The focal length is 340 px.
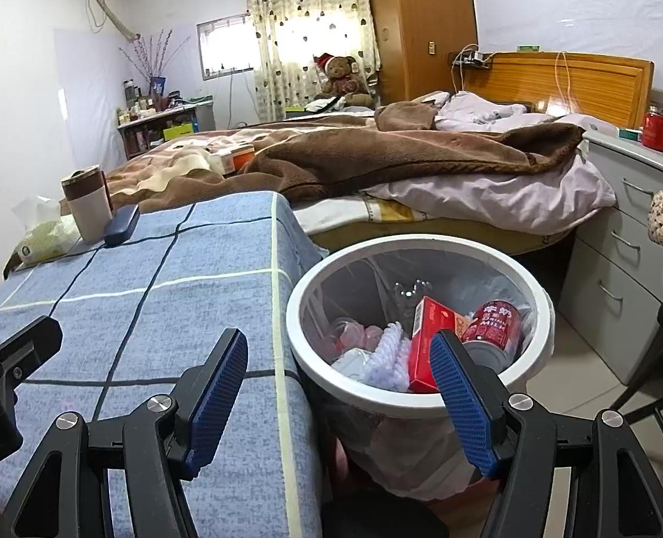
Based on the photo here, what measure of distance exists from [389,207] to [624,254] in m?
0.610

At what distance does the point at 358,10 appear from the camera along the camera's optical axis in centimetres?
212.5

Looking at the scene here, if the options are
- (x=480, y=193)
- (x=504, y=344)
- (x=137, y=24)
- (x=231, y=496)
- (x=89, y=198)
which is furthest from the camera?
(x=137, y=24)

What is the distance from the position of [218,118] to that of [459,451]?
2951mm

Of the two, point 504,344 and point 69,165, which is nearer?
point 504,344

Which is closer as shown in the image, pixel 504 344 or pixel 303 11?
pixel 504 344

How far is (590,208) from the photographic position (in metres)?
0.642

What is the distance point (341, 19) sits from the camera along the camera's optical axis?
7.245 ft

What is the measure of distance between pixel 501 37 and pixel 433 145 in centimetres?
144.2

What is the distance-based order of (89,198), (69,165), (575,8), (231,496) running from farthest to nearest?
(69,165)
(575,8)
(89,198)
(231,496)

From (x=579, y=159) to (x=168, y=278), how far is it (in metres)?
0.919

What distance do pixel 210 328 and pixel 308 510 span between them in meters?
0.192

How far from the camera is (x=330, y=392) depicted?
227 millimetres

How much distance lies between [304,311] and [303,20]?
2771mm

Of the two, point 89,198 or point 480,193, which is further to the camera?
point 480,193

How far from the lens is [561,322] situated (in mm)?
863

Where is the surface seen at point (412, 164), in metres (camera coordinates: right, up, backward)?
(0.187, 0.240, -0.740)

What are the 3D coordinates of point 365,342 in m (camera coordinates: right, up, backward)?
(0.034, -0.074, -0.336)

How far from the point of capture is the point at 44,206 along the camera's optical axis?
1.568 feet

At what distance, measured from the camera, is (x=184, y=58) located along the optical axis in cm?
227.4

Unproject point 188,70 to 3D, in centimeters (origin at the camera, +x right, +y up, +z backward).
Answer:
(-122.4, 165.8, -233.8)

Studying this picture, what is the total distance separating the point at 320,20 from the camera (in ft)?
7.242

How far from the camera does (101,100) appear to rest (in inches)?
72.55
